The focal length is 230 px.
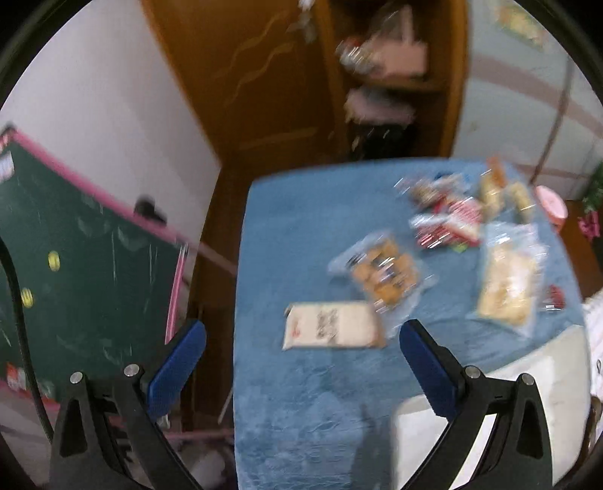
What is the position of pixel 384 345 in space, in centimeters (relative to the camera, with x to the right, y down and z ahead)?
(11.2, 11.9, 27.7)

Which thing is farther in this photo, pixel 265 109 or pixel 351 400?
pixel 265 109

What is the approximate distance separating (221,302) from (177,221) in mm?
473

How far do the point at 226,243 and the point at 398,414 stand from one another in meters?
1.22

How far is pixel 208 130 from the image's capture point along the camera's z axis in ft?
4.28

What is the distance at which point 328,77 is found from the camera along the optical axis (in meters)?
1.03

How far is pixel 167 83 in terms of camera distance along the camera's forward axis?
0.85 metres

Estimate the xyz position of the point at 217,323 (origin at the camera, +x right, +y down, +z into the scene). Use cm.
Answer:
(-40.6, 33.6, 106.6)

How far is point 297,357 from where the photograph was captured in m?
0.29

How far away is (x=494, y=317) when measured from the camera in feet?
0.75

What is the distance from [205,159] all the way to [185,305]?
93.0cm

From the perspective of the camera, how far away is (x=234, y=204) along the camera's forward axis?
56.63 inches

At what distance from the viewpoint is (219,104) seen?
1.14 meters

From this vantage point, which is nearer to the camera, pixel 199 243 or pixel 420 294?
pixel 420 294

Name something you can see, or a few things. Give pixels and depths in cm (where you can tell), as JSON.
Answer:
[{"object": "green chalkboard", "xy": [75, 264]}, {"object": "white flat packet", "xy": [332, 326], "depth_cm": 29.4}]

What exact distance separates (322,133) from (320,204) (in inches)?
47.09

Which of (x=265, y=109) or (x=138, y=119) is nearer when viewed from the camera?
(x=138, y=119)

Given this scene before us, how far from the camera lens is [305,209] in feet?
1.37
